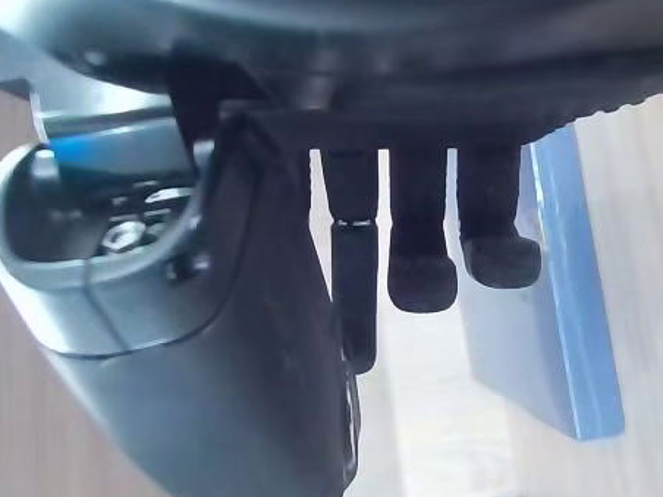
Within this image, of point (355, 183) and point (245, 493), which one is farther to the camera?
point (355, 183)

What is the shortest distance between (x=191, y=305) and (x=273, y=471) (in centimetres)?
3.7

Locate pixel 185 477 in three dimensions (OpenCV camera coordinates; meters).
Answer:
(-0.021, 0.033, 0.063)

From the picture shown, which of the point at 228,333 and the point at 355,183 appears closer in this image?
the point at 228,333

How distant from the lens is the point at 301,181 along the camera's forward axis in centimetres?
7.4

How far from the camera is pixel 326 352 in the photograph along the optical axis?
7.2 centimetres

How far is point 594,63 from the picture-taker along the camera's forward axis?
0.05 m

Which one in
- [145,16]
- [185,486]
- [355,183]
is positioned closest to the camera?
[145,16]

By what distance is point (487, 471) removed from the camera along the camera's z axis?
0.49 metres

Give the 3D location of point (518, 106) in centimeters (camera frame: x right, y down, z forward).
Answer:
(2.4, -1.8, 5.7)

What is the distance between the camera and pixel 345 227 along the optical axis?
0.427 feet

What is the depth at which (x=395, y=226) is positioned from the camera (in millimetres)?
137

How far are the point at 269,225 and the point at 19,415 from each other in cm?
26.7

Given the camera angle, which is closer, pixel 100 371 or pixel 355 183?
pixel 100 371

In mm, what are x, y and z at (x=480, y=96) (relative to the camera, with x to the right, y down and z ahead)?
(18, -18, 53)

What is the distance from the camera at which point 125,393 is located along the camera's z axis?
50mm

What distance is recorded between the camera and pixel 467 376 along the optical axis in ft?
1.65

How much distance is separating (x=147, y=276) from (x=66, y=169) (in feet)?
0.06

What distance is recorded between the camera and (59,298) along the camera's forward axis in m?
0.04

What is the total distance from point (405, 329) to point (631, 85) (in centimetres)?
46.6

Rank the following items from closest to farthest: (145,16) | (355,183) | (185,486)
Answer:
(145,16) → (185,486) → (355,183)

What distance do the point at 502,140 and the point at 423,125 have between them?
2.7cm
